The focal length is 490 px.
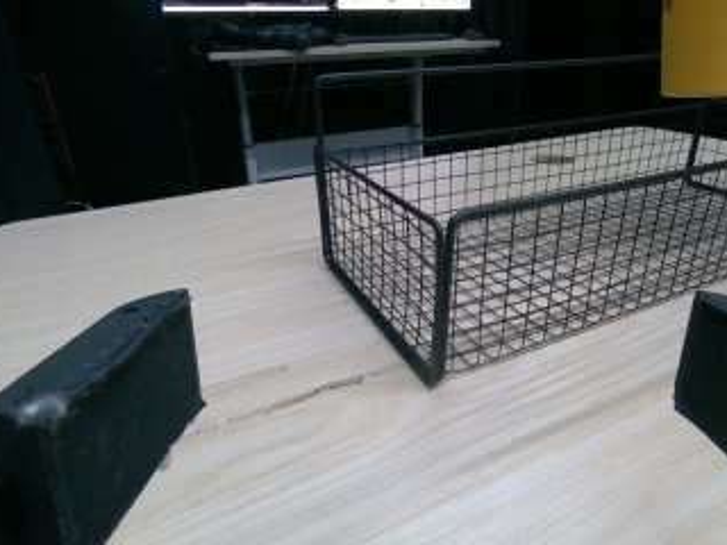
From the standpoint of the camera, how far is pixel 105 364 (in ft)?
0.200

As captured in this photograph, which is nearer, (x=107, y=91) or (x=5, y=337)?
(x=5, y=337)

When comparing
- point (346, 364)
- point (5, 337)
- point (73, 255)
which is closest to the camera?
point (346, 364)

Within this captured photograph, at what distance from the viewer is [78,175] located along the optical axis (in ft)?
5.749

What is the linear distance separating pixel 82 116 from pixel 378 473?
1.877 metres

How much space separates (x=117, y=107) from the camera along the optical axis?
169.0 cm

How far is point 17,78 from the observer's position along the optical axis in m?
1.257

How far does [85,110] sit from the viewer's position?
1687 millimetres

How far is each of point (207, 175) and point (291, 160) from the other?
33.4cm

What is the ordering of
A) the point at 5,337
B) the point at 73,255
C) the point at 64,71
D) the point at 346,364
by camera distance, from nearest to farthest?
the point at 346,364 → the point at 5,337 → the point at 73,255 → the point at 64,71

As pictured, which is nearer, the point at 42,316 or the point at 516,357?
the point at 516,357

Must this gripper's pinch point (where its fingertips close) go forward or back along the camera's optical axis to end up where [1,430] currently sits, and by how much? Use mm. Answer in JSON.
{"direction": "back", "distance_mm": 62}

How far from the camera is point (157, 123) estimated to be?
1726 millimetres

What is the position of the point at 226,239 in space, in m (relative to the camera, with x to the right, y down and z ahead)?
(-0.105, -0.025, 0.387)

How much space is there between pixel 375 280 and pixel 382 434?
0.132 metres

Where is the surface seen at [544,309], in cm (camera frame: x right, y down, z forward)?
(9.5, 2.0, 25.2)

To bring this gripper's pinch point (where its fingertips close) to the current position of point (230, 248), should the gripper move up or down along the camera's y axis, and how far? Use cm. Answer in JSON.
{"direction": "up", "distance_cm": 2.5}

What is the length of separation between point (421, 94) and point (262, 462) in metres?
1.975

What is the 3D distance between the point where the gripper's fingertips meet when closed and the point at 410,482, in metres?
0.091

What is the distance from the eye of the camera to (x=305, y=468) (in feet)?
0.601

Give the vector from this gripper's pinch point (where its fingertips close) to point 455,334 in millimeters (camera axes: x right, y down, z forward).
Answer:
(31, 25, 140)

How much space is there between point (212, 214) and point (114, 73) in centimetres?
150.8

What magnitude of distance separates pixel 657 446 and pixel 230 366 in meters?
0.187

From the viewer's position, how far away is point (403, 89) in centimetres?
207.1

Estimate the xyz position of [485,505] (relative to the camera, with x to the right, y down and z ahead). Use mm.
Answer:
(41, 78, 163)

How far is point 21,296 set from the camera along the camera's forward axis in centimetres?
32.1

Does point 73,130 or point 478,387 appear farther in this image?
point 73,130
